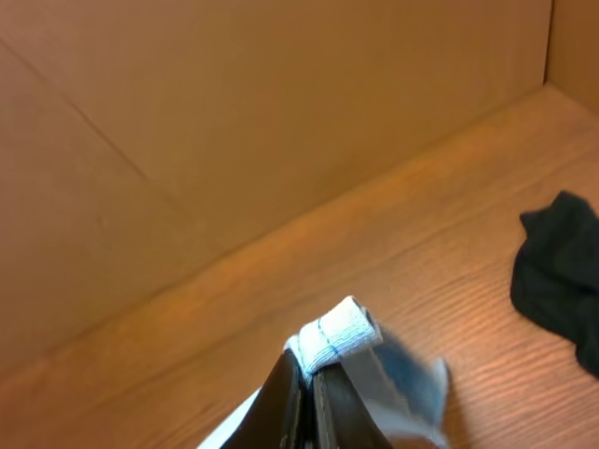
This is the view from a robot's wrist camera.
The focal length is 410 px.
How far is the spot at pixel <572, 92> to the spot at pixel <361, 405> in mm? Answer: 799
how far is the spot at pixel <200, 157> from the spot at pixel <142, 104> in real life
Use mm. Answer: 116
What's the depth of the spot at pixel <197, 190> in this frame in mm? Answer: 645
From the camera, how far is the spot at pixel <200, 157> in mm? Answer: 603
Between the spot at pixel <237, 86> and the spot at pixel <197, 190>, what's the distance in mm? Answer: 185
